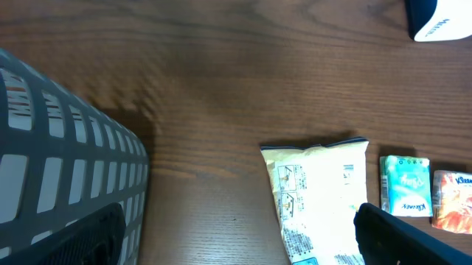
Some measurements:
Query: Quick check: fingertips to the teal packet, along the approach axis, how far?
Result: approximately 160 millimetres
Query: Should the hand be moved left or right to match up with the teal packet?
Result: right
